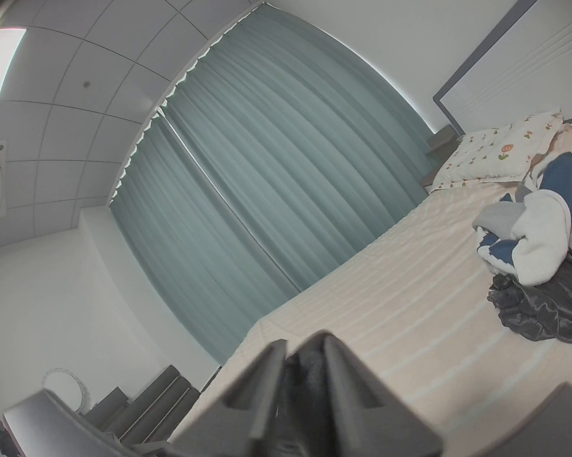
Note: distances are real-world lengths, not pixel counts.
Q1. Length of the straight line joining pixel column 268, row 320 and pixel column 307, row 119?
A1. approximately 1.53 m

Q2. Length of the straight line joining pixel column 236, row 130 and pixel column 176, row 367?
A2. approximately 2.60 m

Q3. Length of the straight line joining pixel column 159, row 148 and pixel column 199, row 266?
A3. approximately 1.40 m

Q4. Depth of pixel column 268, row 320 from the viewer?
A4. approximately 1.17 m

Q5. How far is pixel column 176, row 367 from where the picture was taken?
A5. approximately 1.66 m

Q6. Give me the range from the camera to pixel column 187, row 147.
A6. approximately 1.70 m

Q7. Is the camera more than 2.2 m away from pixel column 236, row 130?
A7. no

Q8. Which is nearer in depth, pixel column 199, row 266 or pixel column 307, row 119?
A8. pixel column 307, row 119

